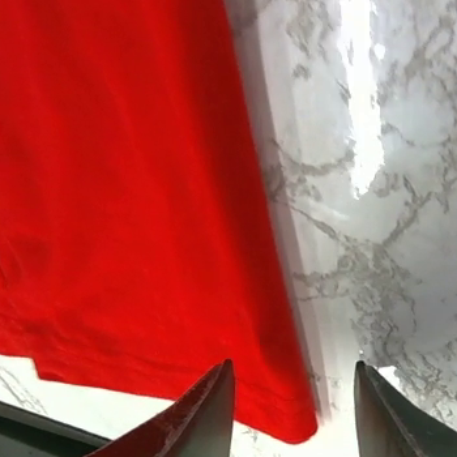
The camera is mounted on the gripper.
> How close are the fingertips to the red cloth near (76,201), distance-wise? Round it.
That's about 9 cm.
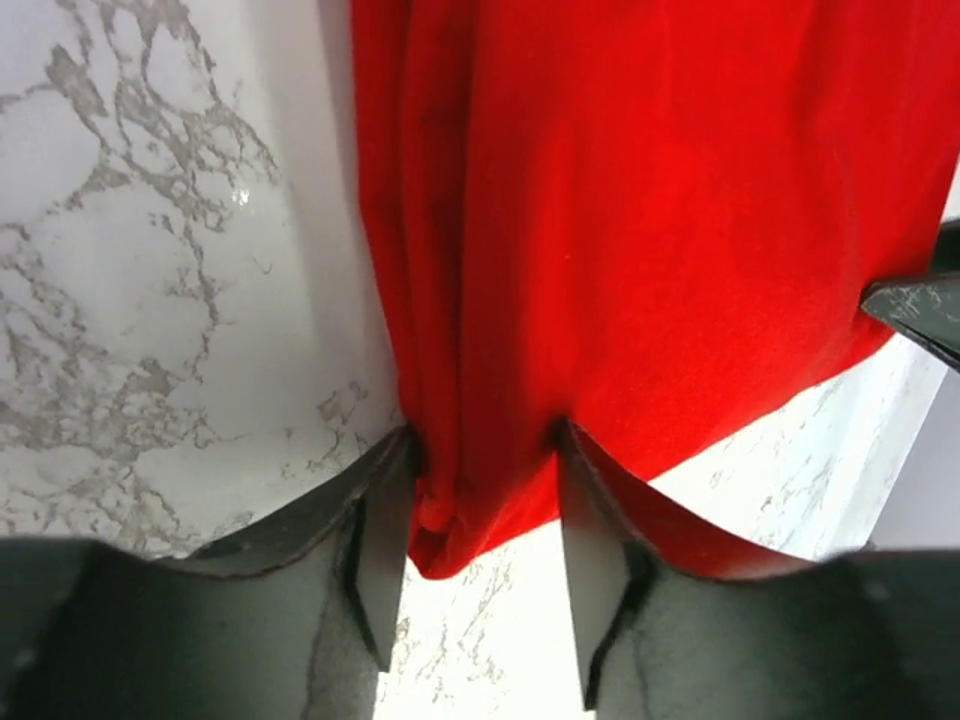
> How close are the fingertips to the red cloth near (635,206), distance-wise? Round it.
That's about 8 cm.
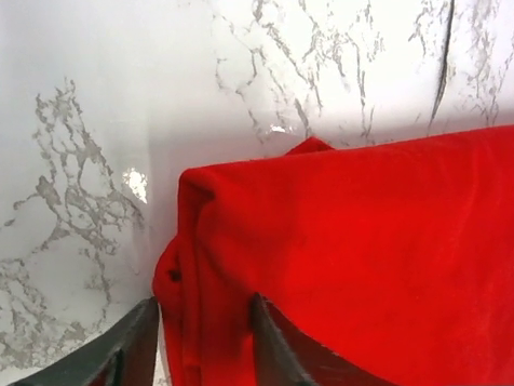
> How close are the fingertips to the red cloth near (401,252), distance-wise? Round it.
That's about 9 cm.
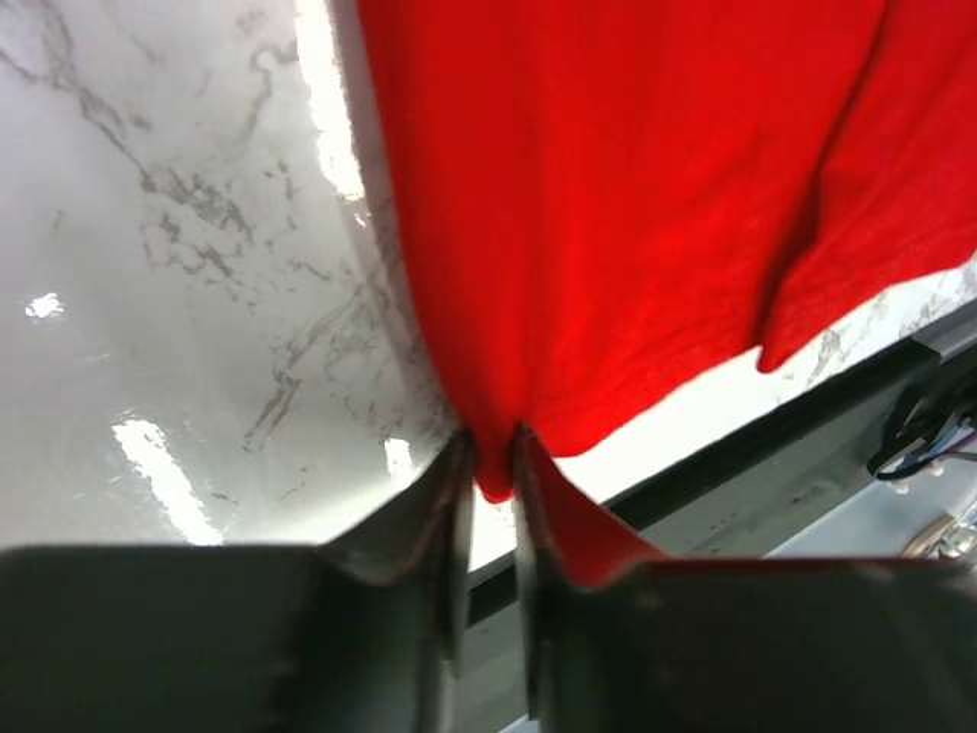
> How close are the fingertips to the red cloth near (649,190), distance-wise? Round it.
That's about 7 cm.
